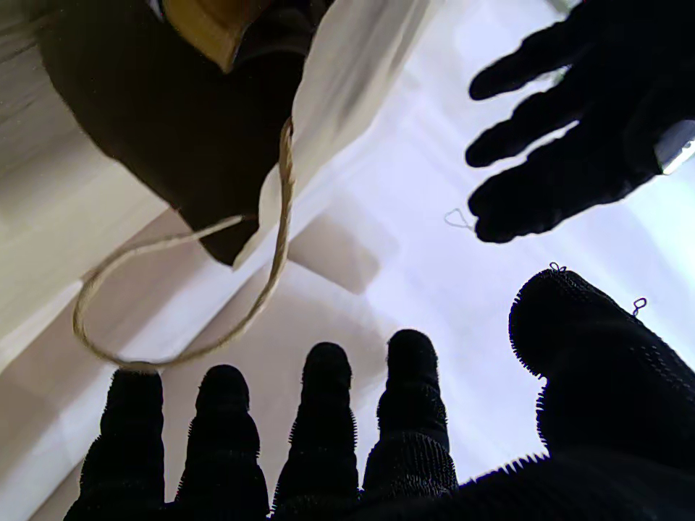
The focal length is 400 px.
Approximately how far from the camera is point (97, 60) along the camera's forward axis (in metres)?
0.203

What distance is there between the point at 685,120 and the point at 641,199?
0.710m

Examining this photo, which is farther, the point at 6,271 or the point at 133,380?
the point at 6,271

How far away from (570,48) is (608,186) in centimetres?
9.9

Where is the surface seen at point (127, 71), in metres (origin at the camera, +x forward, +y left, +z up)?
(0.209, 0.121, 0.104)

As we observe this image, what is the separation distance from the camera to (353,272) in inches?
20.95

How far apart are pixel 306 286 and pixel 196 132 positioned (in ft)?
1.043

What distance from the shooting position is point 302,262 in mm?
522

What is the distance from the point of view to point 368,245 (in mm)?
545

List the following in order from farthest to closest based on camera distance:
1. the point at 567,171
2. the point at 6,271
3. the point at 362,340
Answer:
the point at 362,340 > the point at 6,271 > the point at 567,171

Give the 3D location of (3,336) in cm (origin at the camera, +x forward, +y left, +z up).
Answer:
(40.0, 37.0, -8.2)

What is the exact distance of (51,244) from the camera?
1.091 ft

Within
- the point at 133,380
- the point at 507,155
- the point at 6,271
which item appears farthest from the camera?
the point at 6,271

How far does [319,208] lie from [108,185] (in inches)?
10.66

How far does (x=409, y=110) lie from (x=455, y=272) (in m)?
0.259

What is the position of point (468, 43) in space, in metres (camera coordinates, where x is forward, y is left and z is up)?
(0.680, -0.202, 0.367)

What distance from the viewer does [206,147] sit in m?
0.220

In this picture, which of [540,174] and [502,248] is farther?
[502,248]

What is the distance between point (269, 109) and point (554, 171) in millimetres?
159

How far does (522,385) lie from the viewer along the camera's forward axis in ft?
1.790

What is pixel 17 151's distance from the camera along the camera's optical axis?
22.3 centimetres

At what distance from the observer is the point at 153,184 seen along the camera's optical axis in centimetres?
21.2

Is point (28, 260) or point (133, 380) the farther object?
point (28, 260)
